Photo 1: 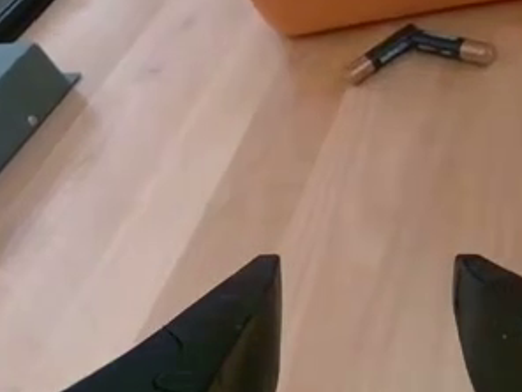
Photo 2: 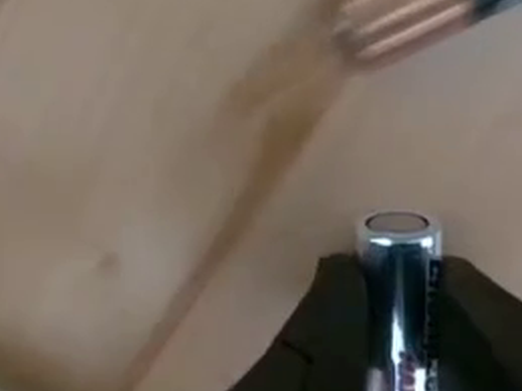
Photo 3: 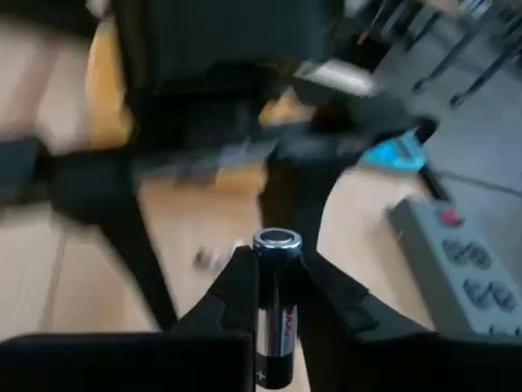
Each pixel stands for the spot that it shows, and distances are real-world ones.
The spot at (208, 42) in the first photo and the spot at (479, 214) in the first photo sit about 22.7 centimetres from each other.
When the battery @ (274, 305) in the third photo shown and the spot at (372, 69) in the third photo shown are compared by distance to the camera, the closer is the battery @ (274, 305) in the third photo shown.
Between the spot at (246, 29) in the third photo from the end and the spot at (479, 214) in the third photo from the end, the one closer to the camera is the spot at (479, 214) in the third photo from the end.
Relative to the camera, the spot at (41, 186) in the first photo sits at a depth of 34.5 centimetres.
